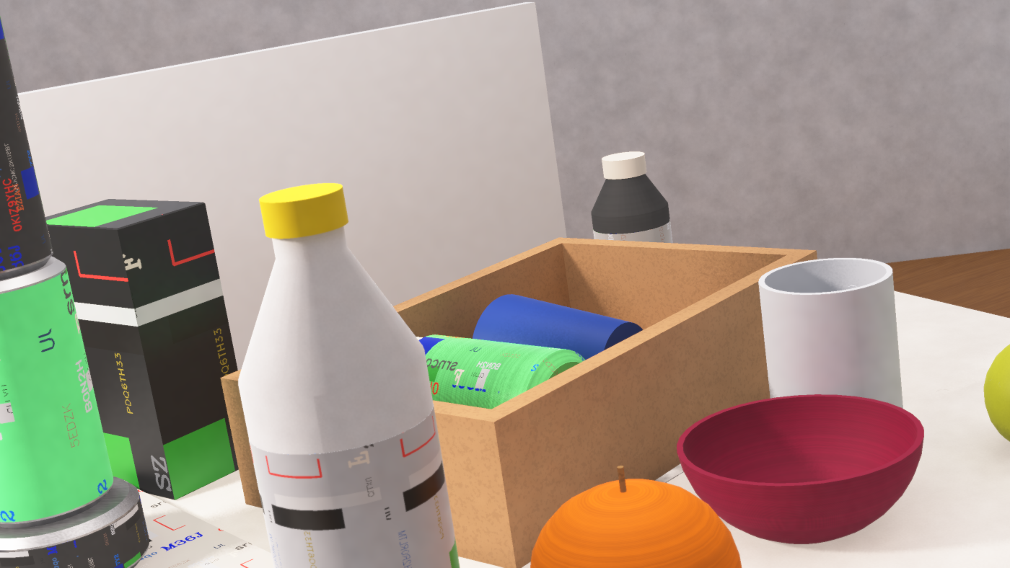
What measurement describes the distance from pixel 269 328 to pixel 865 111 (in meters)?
2.906

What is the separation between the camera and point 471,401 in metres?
0.798

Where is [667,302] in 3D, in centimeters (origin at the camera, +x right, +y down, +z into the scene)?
(10.6, 1.2, 95.9)

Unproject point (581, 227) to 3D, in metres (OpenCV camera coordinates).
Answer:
(0.175, -0.129, 3.372)

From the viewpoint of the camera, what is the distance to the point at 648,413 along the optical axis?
2.522 ft

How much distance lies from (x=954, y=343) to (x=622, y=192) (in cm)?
24.3

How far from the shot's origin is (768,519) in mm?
654

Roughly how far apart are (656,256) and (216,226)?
516 mm

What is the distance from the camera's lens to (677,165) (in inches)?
130.75

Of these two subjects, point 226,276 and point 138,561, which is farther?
point 226,276

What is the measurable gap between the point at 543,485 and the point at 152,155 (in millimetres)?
699

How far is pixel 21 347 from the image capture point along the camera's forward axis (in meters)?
0.694

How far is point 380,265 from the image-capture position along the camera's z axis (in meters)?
1.405

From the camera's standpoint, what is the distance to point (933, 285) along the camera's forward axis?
313.1 centimetres

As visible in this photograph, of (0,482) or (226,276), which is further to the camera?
(226,276)

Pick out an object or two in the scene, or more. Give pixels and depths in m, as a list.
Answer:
- bottle (340, 405): 0.511 m
- mug (832, 329): 0.734 m

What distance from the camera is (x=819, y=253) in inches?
131.98
